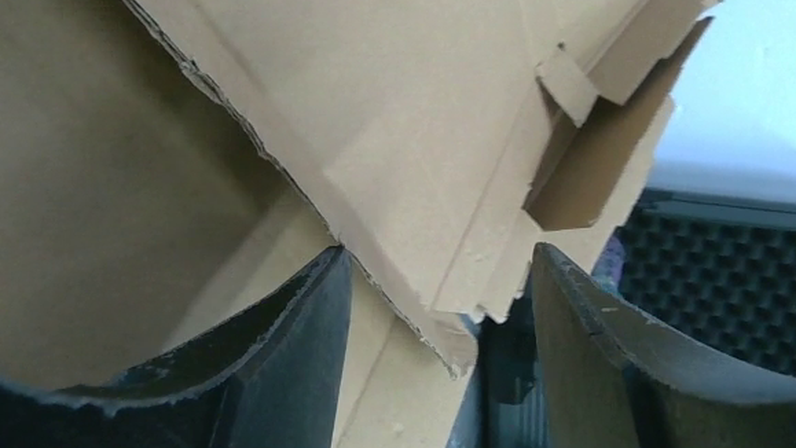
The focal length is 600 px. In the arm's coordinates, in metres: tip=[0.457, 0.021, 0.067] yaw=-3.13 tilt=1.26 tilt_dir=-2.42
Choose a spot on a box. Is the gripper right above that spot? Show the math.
Box: pixel (418, 4)
Where the gripper would land: (304, 240)
Error right in the picture ≈ 0.054 m
Error up in the picture ≈ 0.066 m
Picture right, in the arm's axes = (cos(yaw), sin(yaw)) = (cos(-3.13), sin(-3.13)) = (-1.000, -0.012)
Picture up, in the arm's axes = (-sin(yaw), cos(yaw)) = (0.012, -1.000)
Move = error right * picture right + error up * picture up = 0.054 * (-1.000, -0.012) + 0.066 * (0.012, -1.000) = (-0.053, -0.067) m
New position = tip + move = (0.457, 0.021) + (-0.053, -0.067) = (0.404, -0.046) m
Distance to move = sqrt((-0.053)^2 + (-0.067)^2) = 0.085 m
Lined up (within 0.02 m)? 0.085 >= 0.02, so no
